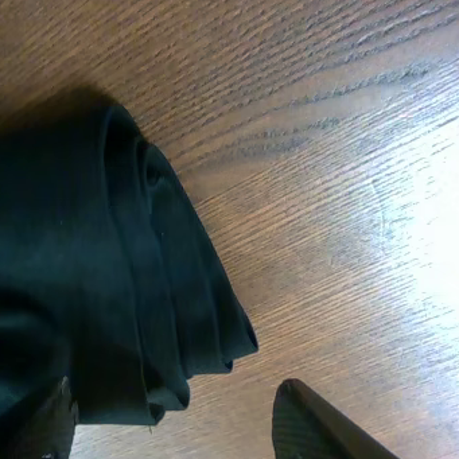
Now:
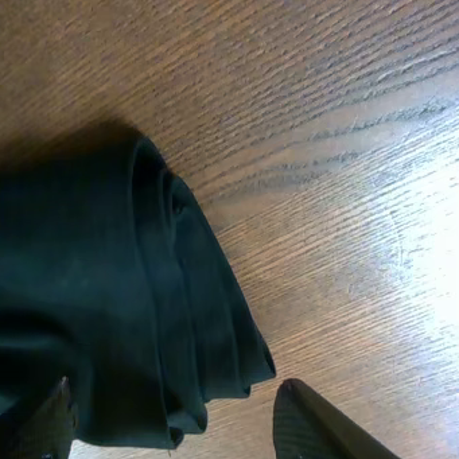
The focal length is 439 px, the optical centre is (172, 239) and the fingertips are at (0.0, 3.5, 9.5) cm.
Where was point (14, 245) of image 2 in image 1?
out of view
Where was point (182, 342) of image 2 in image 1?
[162, 317]
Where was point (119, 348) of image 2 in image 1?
[98, 325]
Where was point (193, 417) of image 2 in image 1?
[174, 394]
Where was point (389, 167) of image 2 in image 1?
[371, 134]
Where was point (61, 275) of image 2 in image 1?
[34, 250]
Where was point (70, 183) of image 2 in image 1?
[40, 153]
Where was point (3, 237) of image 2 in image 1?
out of view
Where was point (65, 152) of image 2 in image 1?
[35, 121]
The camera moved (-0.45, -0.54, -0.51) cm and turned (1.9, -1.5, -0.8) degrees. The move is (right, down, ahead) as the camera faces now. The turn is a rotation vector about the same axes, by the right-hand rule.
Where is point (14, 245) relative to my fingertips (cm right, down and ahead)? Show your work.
In image 1: out of view, so can't triangulate
Depth ≈ 17.0 cm
Right of the camera = (x - centre x) · depth / focal length = (14 - 172) · 17.0 / 439 = -6.1 cm
Down from the camera = (y - centre y) · depth / focal length = (245 - 239) · 17.0 / 439 = 0.2 cm
From the fingertips = (right, down, depth) - fingertips = (-6.1, 0.2, 17.0) - (0.0, 3.5, 9.5) = (-6.1, -3.3, 7.5) cm
Is that point where the fingertips would close? no
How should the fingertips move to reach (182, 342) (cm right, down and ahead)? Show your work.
In image 1: (162, 317)
Lens distortion: small
Corrected for the turn = (162, 317) rotated by (-1.9, 1.5, 0.8) degrees = (172, 332)
Shift in x = 172 - 182 = -10 px
Pixels from centre = 172 - 172 = 0 px
Depth = (focal length · move right - pixels from centre · move ahead) / shift = (439 · (-0.45) - 0 · (-0.51)) / (-10) = (-197.55 - 0) / (-10) = -197.55 / (-10) = 19.8 cm
Right of the camera = (x - centre x) · depth / focal length = (182 - 172) · 19.8 / 439 = 0.5 cm
Down from the camera = (y - centre y) · depth / focal length = (342 - 239) · 19.8 / 439 = 4.6 cm
From the fingertips = (right, down, depth) - fingertips = (0.5, 4.6, 19.8) - (0.0, 3.5, 9.5) = (0.5, 1.1, 10.3) cm
Is that point where the fingertips would close? no
